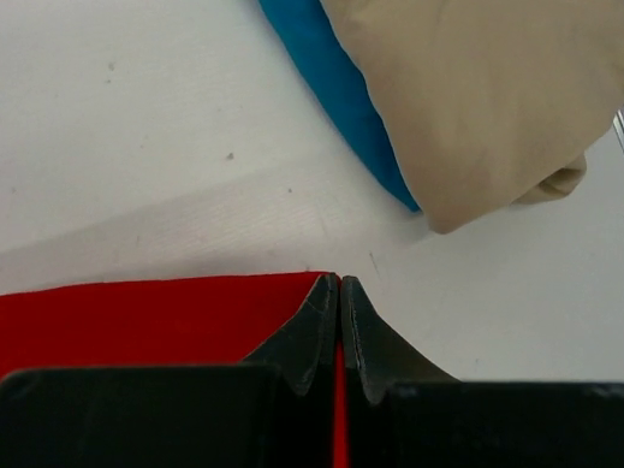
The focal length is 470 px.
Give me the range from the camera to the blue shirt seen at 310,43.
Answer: around 10.6 inches
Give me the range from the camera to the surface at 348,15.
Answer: around 9.3 inches
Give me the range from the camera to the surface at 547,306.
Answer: around 12.8 inches
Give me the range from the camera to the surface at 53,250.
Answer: around 10.3 inches
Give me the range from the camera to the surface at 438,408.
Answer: around 1.2 inches
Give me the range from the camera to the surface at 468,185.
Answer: around 9.6 inches
